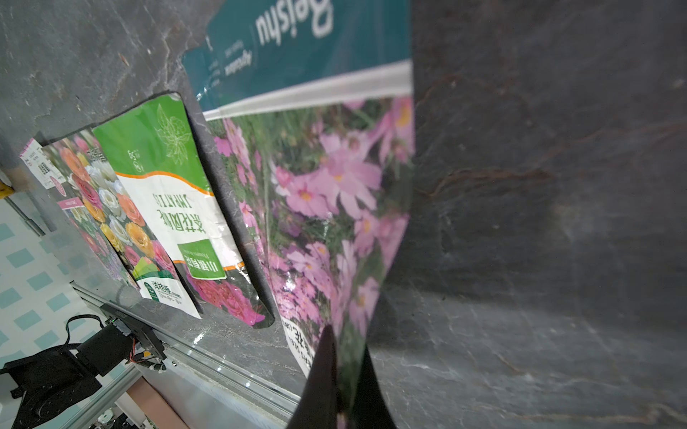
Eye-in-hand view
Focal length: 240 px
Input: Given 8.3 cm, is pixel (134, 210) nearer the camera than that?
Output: No.
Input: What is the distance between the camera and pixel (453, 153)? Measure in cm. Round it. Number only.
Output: 7
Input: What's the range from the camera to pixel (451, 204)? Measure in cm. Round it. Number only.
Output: 8
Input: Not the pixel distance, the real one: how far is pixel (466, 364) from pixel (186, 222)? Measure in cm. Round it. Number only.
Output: 17
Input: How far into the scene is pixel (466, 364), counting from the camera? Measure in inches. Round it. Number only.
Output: 4
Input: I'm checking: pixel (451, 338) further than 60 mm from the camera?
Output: Yes.
